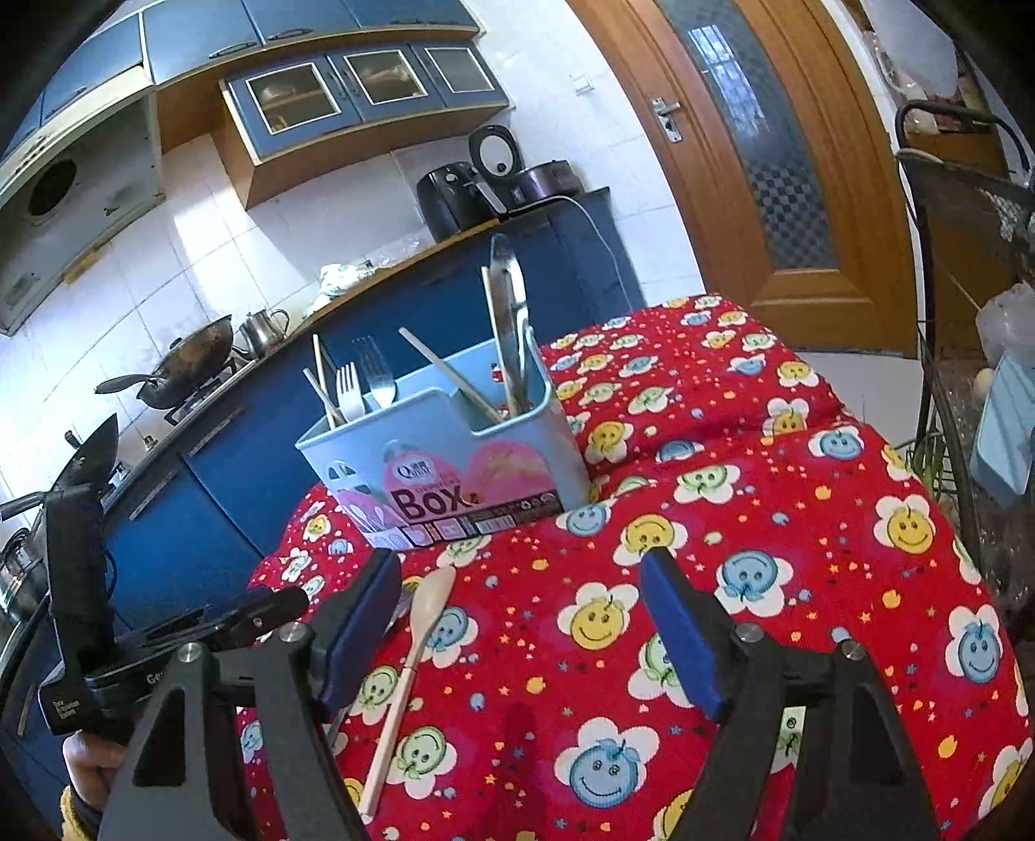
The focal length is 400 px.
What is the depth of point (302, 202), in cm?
104.2
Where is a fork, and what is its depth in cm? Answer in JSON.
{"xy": [375, 369], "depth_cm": 28.4}
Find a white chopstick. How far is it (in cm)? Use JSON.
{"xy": [472, 393], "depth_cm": 28.0}
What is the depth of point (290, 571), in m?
0.34
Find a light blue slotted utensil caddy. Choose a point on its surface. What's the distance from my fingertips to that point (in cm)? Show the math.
Where the fingertips would meet: at (522, 558), depth ≈ 12.9 cm
Light blue slotted utensil caddy: at (422, 471), depth ≈ 25.0 cm
Ahead = object depth - fingertip depth = 25.0 - 12.9 = 12.1 cm
Right of the fingertips ≈ -6.3 cm
Down from the fingertips ≈ -2.2 cm
Total distance = sqrt(ahead^2 + right^2 + down^2) = sqrt(12.1^2 + (-6.3)^2 + (-2.2)^2) = 13.8 cm
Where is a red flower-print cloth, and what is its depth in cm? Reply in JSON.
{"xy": [551, 719], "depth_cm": 13.9}
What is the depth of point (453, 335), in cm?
96.5
